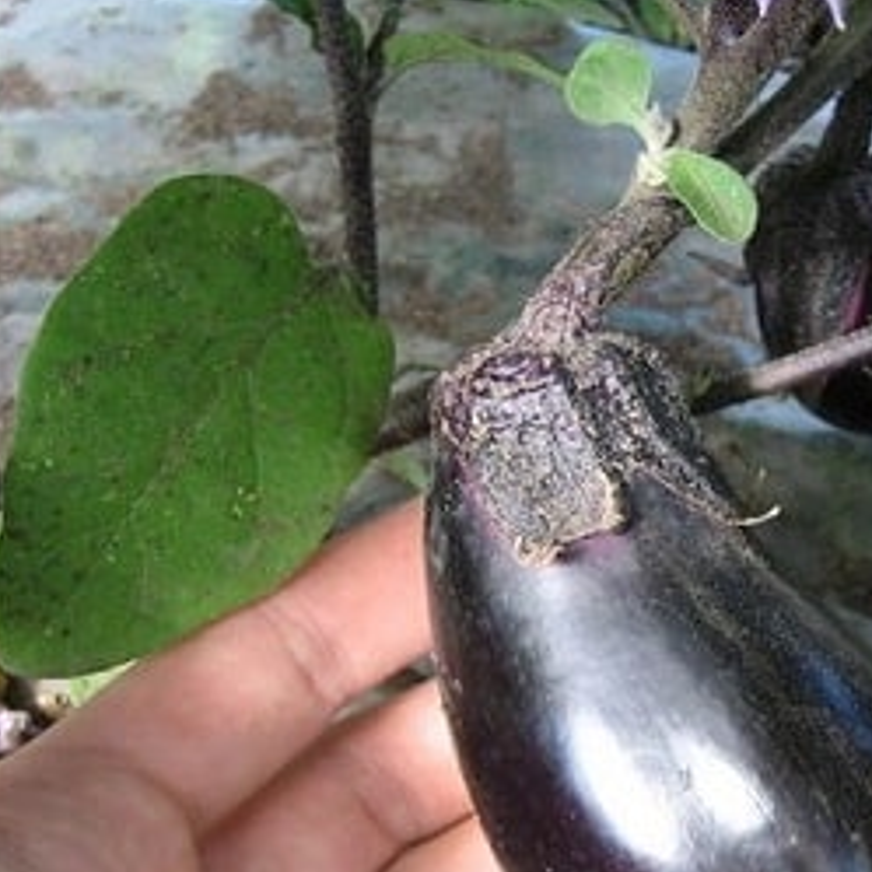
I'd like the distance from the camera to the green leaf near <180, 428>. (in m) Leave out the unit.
0.493
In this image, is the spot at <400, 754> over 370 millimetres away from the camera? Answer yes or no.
Yes
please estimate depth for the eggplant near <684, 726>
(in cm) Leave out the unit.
47.4
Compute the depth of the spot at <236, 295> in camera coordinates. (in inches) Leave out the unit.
19.8
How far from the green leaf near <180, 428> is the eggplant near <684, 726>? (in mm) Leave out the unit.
95
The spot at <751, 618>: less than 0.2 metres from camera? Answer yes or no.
No
